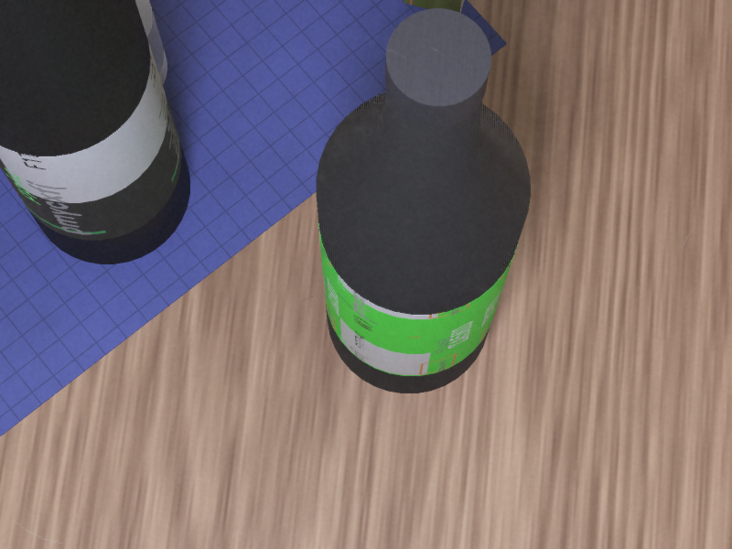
Input: Please tell me the depth of the bottle at (420, 210) as seen from the camera.
Output: 52.1 cm
Input: For this image, determine the depth of point (22, 102).
Output: 56.0 cm
Input: What depth does the camera see point (493, 97) at?
Output: 77.1 cm
Input: Give me the direct distance from point (635, 252) to the bottle at (420, 210).
Output: 25.5 cm
Input: Tell which is farther away: point (357, 318) or point (635, 252).
Output: point (635, 252)
Input: Distance from camera to point (151, 85): does it exceed 25 cm? Write 1 for yes and 0 for no.
Output: 1
Input: What's the 3D distance point (493, 97) to point (22, 102)?
Output: 28.0 cm
Input: Estimate the camera's range to point (406, 338).
Output: 62.4 cm
